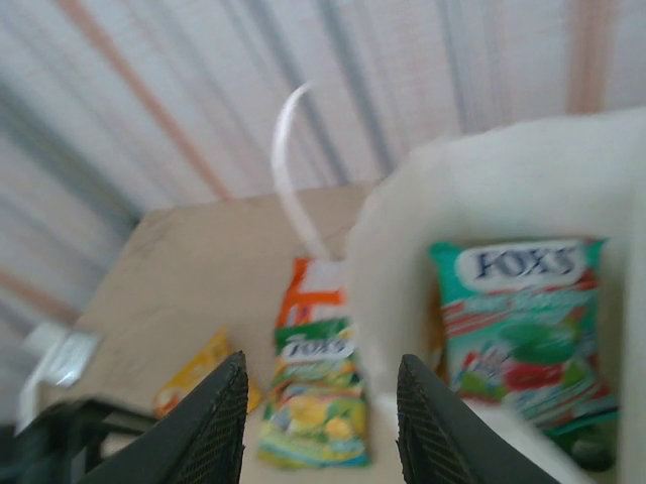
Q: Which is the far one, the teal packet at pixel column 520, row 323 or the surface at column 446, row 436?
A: The teal packet at pixel column 520, row 323.
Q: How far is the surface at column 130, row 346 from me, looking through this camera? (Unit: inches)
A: 26.3 in.
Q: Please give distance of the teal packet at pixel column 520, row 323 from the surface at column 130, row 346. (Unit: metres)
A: 0.612 m.
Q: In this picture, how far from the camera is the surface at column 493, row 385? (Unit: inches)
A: 11.4 in.
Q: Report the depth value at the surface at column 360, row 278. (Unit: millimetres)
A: 245 mm.
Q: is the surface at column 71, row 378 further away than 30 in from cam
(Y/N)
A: N.
